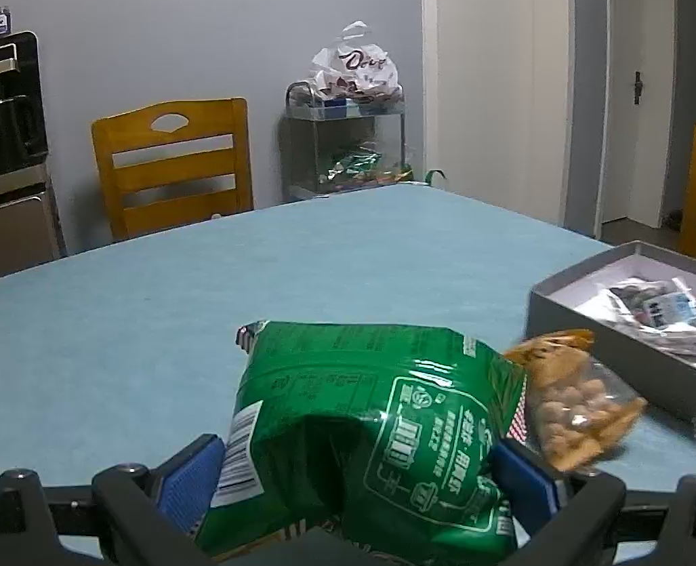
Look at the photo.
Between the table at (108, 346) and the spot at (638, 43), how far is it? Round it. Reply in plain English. My estimate is 12 feet.
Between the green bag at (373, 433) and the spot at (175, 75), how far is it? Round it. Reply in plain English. My estimate is 5 feet.
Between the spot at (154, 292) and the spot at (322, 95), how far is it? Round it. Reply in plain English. My estimate is 4 feet.
